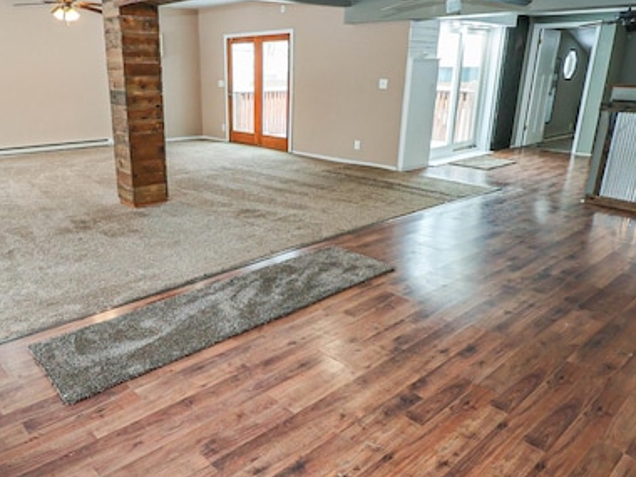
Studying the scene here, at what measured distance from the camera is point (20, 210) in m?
4.89

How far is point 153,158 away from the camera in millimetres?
5117

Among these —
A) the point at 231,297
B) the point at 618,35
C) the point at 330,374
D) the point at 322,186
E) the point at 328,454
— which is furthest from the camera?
the point at 618,35

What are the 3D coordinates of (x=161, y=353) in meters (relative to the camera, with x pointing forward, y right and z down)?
(2.52, -0.81, 0.60)

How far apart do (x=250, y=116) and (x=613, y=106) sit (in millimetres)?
5583

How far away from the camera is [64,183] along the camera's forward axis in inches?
237

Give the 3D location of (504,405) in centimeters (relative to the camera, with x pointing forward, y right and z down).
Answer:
(238, 81, 74)

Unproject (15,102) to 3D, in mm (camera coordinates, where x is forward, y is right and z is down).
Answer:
(7561, -4815, -2165)

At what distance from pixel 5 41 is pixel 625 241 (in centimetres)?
837

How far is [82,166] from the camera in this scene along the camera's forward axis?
7.00 meters

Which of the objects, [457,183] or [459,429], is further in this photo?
[457,183]

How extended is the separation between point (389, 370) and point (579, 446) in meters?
0.81

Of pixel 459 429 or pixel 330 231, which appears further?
pixel 330 231

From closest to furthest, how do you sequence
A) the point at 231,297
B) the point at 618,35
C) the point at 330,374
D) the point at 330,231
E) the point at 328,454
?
1. the point at 328,454
2. the point at 330,374
3. the point at 231,297
4. the point at 330,231
5. the point at 618,35

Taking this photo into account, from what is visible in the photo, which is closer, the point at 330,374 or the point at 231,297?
the point at 330,374

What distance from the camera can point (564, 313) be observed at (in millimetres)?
3324

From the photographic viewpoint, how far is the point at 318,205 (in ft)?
18.0

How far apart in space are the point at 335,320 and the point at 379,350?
0.37 metres

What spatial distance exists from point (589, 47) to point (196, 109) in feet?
25.8

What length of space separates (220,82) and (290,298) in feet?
24.2

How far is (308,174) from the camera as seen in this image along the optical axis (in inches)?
276

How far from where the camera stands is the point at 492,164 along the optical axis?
804 cm

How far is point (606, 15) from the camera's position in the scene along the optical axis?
8.53 m
